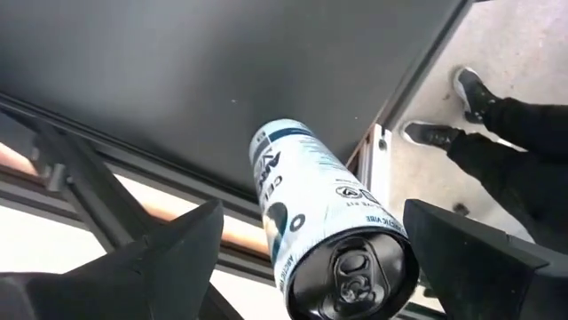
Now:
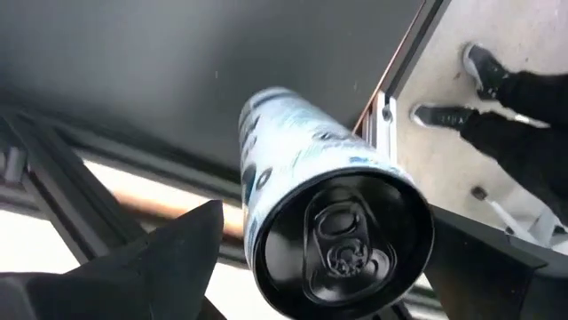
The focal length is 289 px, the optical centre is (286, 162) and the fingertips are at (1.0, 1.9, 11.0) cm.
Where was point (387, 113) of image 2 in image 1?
[383, 143]
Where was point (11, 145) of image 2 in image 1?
[54, 158]
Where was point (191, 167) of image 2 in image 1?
[209, 184]
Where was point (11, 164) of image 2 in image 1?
[55, 176]
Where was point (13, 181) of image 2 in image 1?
[55, 192]
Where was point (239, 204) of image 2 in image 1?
[259, 224]
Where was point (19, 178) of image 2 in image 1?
[61, 189]
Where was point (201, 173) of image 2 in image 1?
[219, 191]
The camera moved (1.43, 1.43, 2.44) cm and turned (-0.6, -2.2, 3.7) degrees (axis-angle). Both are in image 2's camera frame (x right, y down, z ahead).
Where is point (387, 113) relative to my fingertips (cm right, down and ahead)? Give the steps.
Same point in image 1: (383, 143)
Lens distortion: small
Corrected for the turn = (383, 143) rotated by (0.6, 2.2, -3.7) degrees = (394, 133)
Disparity in y = 133 - 113 = 20 px
Pixels from centre = 133 - 162 = -29 px
Depth = (focal length * move down - pixels from centre * move ahead) / disparity = (289 * 1.43 - (-29) * 2.44) / 20 = (413.27 - (-70.76)) / 20 = 484.03 / 20 = 24.2 cm
Right of the camera = (x - centre x) * depth / focal length = (387 - 286) * 24.2 / 289 = 8.5 cm
Down from the camera = (y - centre y) * depth / focal length = (113 - 162) * 24.2 / 289 = -4.1 cm
Offset = (right, down, depth) - fingertips = (8.5, -4.1, 24.2) - (1.0, 1.9, 11.0) = (7.5, -6.0, 13.2) cm
Between the fingers? no
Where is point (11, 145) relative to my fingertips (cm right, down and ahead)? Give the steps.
Same point in image 1: (54, 158)
Lens distortion: small
Corrected for the turn = (54, 158) rotated by (0.6, 2.2, -3.7) degrees = (72, 169)
Disparity in x = 72 - 11 = 61 px
Pixels from centre = 72 - 286 = -214 px
Depth = (focal length * move right - pixels from centre * move ahead) / disparity = (289 * 1.43 - (-214) * 2.44) / 61 = (413.27 - (-522.16)) / 61 = 935.43 / 61 = 15.3 cm
Right of the camera ~ -14.8 cm
Down from the camera ~ -0.9 cm
Offset = (right, down, depth) - fingertips = (-14.8, -0.9, 15.3) - (1.0, 1.9, 11.0) = (-15.8, -2.8, 4.3) cm
Between the fingers? no
